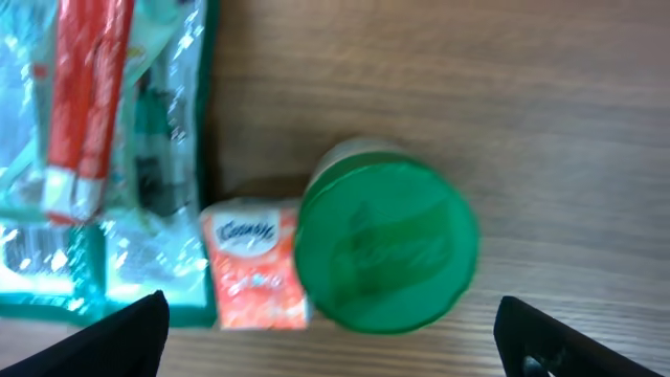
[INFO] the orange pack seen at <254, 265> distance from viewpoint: 7.2 inches
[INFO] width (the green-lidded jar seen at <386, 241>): 2.6 inches
